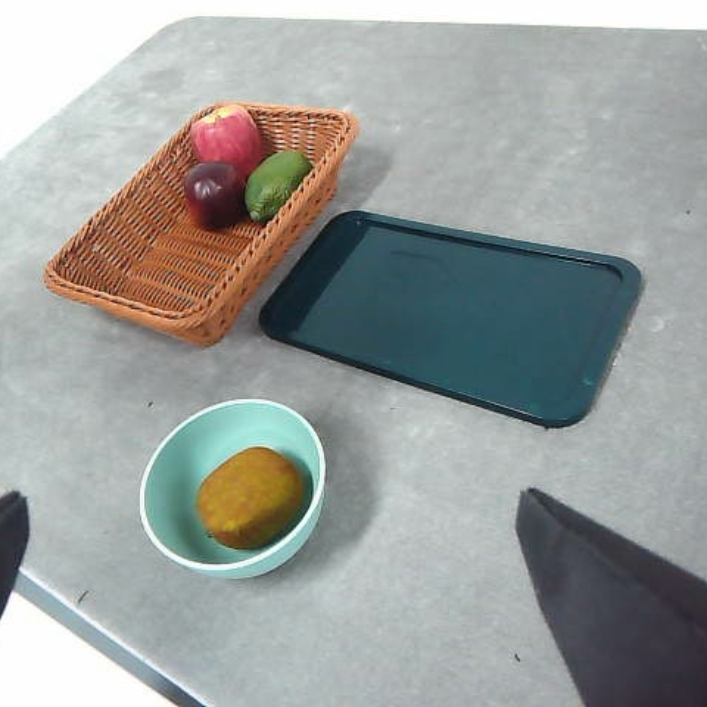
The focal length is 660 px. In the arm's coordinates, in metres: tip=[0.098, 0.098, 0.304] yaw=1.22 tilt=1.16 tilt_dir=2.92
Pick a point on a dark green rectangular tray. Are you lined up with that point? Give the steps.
Dark green rectangular tray: pixel (504, 324)
Going straight down, the gripper lands: below the picture
Gap right in the picture ≈ 0.101 m
Gap up in the picture ≈ 0.301 m
Picture right, in the arm's axes = (cos(yaw), sin(yaw)) = (cos(1.22), sin(1.22)) = (0.344, 0.939)
Picture up, in the arm's axes = (-sin(yaw), cos(yaw)) = (-0.939, 0.344)
Move = gap right * picture right + gap up * picture up = 0.101 * (0.344, 0.939) + 0.301 * (-0.939, 0.344) = (-0.248, 0.198) m
Target = tip + move = (0.098, 0.098) + (-0.248, 0.198) = (-0.150, 0.296) m
Length of the move = sqrt((-0.248)^2 + 0.198^2) = 0.317 m
Lined up (within 0.02 m)? 0.317 >= 0.02, so no
